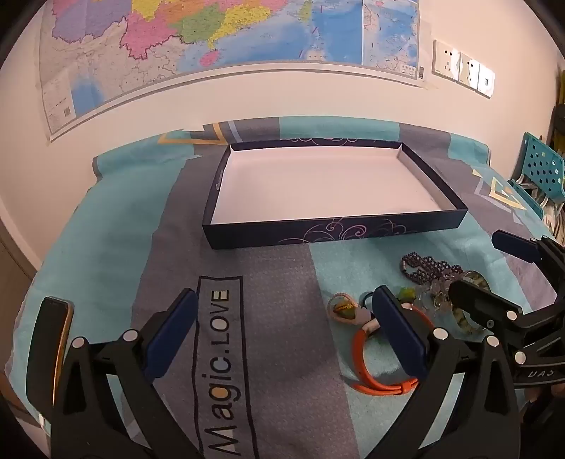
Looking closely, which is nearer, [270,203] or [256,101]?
[270,203]

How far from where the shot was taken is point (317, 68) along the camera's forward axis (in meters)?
0.32

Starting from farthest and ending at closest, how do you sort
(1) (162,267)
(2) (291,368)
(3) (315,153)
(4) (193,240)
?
(3) (315,153)
(4) (193,240)
(1) (162,267)
(2) (291,368)

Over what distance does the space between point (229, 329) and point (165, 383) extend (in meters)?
0.07

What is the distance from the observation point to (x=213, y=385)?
113 mm

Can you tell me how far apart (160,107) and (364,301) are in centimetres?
45.8

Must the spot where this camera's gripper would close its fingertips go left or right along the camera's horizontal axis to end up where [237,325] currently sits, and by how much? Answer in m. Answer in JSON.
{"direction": "left", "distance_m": 0.035}

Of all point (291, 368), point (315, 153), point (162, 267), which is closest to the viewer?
point (291, 368)

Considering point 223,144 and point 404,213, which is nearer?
point 404,213

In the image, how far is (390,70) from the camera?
31.0 centimetres

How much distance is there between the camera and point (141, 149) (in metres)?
0.35

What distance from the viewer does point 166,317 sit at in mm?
75

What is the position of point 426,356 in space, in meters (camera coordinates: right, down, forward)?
(0.050, 0.045, 0.054)

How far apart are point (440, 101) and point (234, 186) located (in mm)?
500

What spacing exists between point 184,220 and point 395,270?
22.9cm

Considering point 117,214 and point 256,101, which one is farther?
point 256,101

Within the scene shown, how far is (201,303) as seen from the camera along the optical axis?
0.16 m

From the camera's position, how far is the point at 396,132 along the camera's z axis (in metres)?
0.39

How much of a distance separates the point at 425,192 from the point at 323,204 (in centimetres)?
16.3

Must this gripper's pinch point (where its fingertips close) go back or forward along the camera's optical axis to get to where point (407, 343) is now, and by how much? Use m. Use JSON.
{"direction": "back", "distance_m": 0.064}

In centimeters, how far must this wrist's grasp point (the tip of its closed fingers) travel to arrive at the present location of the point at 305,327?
4.6

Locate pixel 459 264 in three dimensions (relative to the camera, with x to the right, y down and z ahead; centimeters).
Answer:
(18.8, 4.0, 17.5)

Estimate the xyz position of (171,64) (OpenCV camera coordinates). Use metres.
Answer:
(-0.206, -0.300, 0.272)

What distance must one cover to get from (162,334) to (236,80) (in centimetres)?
39.9

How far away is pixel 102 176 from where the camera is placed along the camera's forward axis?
358mm

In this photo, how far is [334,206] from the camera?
24.6 cm

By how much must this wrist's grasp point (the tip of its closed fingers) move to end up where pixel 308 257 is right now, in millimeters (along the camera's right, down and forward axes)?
(22, -8, 65)
